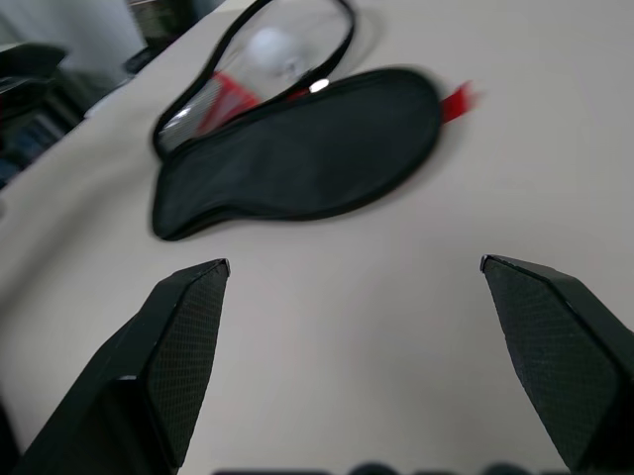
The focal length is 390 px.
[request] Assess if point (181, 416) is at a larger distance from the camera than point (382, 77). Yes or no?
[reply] No
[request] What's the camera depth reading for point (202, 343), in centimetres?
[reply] 8.4 cm, roughly.
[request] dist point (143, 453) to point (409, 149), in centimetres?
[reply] roughly 20.7 cm
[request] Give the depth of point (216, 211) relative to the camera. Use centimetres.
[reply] 28.1 cm or so.
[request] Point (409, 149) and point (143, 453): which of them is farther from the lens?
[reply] Point (409, 149), by depth.
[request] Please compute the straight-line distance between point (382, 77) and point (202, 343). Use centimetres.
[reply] Just about 25.5 cm.
